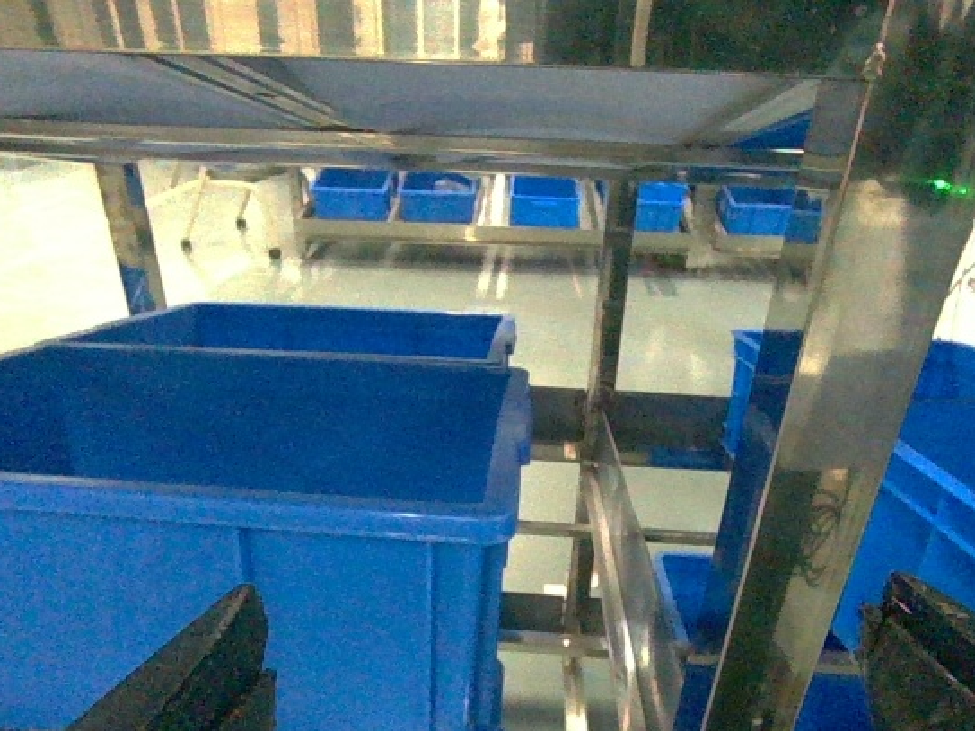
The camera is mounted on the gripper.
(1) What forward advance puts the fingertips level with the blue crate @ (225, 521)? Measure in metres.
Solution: 0.216
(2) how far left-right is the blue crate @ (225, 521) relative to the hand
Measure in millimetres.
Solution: left by 147
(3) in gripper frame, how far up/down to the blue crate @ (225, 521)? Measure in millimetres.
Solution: down by 143
